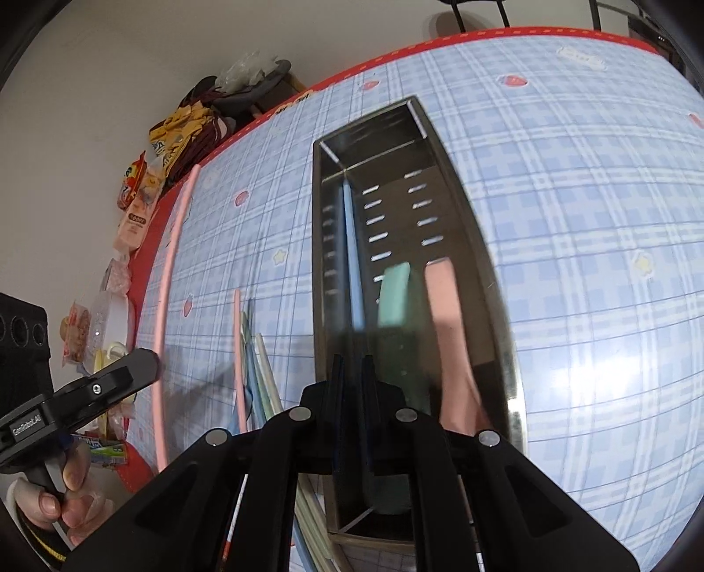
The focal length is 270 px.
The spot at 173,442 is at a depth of 255 millimetres.
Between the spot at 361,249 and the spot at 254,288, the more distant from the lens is the spot at 254,288.
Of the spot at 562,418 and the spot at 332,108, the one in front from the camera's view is the spot at 562,418.
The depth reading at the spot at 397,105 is 171 millimetres.
